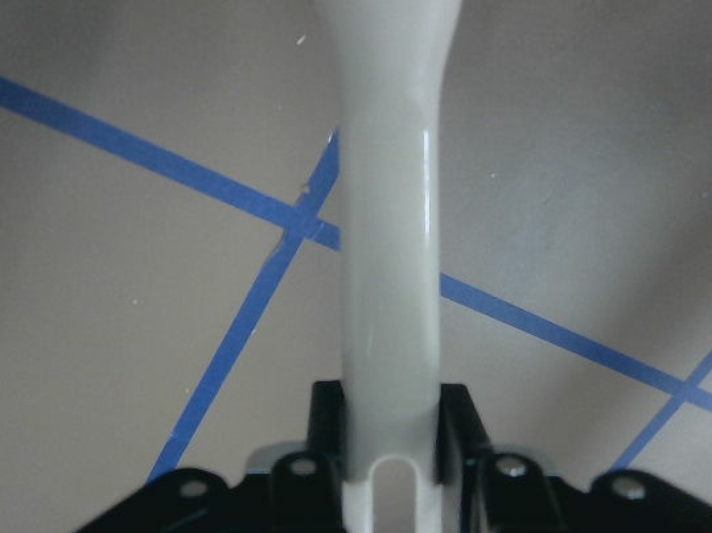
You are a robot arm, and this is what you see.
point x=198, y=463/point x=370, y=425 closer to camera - point x=370, y=425
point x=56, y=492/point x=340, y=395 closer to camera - point x=340, y=395
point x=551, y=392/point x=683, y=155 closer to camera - point x=683, y=155
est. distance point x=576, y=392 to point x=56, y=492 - 261 millimeters
